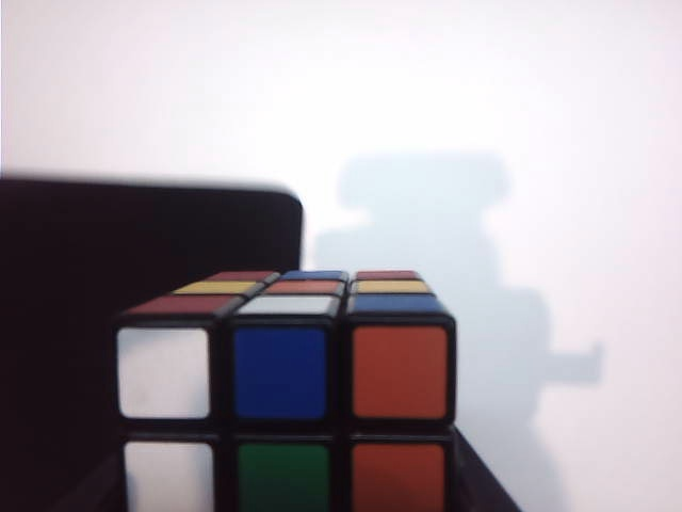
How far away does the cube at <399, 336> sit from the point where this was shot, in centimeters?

around 7.8 cm

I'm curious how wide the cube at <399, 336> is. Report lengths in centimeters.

around 1.8 cm

